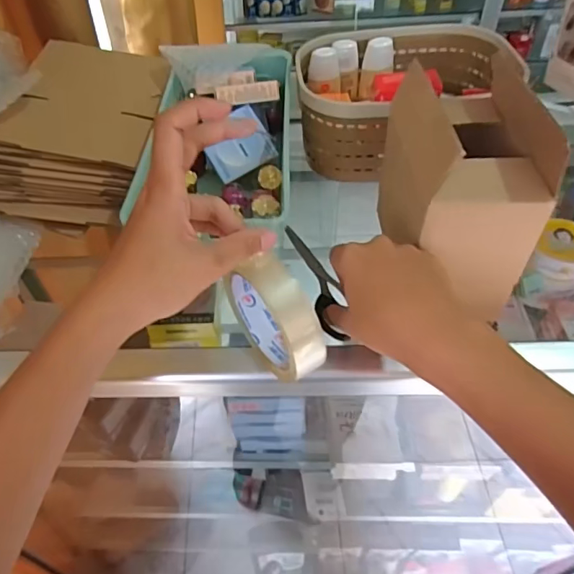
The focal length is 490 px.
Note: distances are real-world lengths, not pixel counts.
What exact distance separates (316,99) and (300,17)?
56.41 inches

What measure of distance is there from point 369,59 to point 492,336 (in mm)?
382

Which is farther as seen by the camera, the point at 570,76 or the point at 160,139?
the point at 570,76

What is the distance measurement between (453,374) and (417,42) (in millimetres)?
409

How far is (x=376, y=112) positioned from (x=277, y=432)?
36.6cm

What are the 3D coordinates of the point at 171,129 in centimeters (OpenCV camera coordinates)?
(-6.5, -8.8, 26.1)

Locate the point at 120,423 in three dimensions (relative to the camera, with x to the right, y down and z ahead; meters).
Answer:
(-0.172, 0.138, 0.489)

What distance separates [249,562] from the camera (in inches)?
41.37

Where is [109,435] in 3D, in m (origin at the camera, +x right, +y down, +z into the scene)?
(-0.180, 0.149, 0.483)

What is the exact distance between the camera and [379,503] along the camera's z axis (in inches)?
31.98

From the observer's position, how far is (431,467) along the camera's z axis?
55.1 centimetres

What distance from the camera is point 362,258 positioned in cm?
32.8

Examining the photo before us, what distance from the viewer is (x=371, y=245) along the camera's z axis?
33.5 centimetres

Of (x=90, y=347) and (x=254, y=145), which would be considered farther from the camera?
(x=254, y=145)

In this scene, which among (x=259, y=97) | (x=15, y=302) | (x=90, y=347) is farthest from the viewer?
(x=259, y=97)

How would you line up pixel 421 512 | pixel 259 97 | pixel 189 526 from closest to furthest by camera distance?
pixel 259 97 < pixel 421 512 < pixel 189 526

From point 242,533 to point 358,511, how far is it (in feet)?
1.114

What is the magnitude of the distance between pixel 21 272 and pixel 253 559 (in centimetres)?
85.3

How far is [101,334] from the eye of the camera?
0.257m

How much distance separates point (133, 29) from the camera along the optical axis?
0.974 m

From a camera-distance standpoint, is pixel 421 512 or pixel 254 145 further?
pixel 421 512

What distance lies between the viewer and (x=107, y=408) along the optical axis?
0.471 m

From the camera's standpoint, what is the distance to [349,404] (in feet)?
1.830
